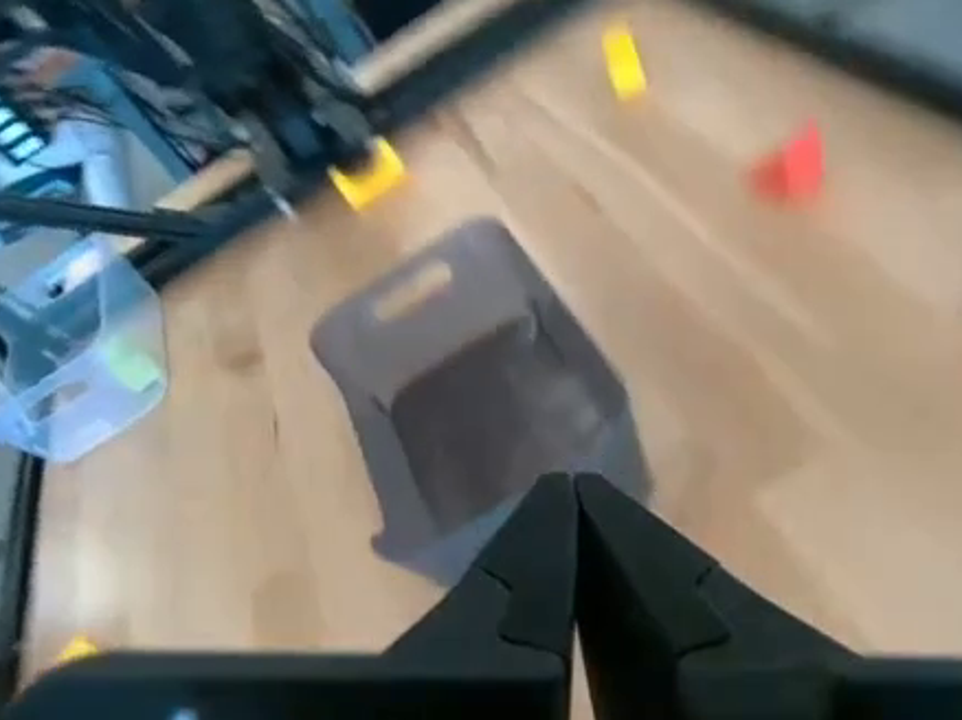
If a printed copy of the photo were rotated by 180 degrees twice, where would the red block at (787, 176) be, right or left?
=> right
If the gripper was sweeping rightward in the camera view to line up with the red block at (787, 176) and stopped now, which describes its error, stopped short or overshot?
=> stopped short
